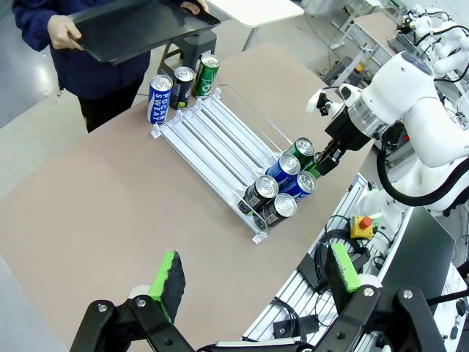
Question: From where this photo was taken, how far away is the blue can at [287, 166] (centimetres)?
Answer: 56.1 centimetres

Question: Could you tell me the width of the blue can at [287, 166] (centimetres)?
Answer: 6.7 centimetres

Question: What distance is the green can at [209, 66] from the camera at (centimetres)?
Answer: 62.8 centimetres

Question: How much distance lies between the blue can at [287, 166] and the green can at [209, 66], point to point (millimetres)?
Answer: 321 millimetres

